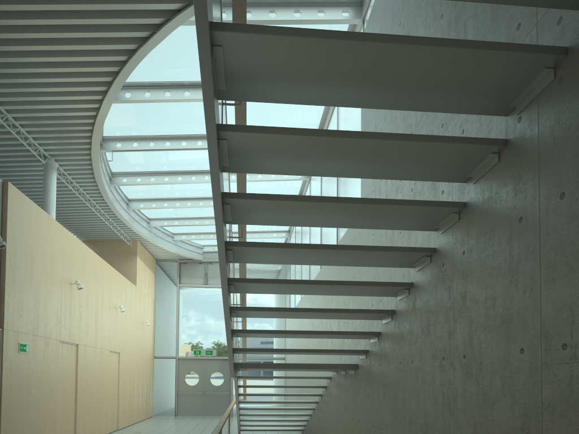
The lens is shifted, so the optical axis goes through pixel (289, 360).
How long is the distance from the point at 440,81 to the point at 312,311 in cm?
235

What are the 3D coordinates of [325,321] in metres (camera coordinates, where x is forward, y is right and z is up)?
(8.43, 0.63, 0.68)

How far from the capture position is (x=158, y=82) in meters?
7.30

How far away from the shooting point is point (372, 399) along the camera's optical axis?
518cm

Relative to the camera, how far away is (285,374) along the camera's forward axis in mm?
17351

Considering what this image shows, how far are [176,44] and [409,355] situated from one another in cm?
550

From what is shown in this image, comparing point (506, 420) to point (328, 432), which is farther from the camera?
point (328, 432)

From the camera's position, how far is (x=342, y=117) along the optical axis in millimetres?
7264

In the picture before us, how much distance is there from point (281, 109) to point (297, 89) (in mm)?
6764

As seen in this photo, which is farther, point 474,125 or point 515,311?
point 474,125

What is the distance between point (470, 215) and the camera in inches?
116

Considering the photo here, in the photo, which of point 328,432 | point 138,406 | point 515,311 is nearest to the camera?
point 515,311

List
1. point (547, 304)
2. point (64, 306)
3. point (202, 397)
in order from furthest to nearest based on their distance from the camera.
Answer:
point (202, 397), point (64, 306), point (547, 304)

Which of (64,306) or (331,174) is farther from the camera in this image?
(64,306)

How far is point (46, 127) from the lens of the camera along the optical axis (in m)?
7.48

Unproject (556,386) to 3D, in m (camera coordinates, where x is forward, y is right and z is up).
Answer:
(2.10, 1.17, -0.11)

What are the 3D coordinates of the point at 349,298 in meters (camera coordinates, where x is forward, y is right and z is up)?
(6.43, 0.81, 0.83)

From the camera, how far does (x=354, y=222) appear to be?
330cm

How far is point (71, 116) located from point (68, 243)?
2.39m

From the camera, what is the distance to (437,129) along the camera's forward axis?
3.48 m

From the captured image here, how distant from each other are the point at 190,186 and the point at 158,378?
306 inches

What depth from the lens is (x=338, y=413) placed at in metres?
7.09

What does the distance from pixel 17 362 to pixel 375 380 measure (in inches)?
207
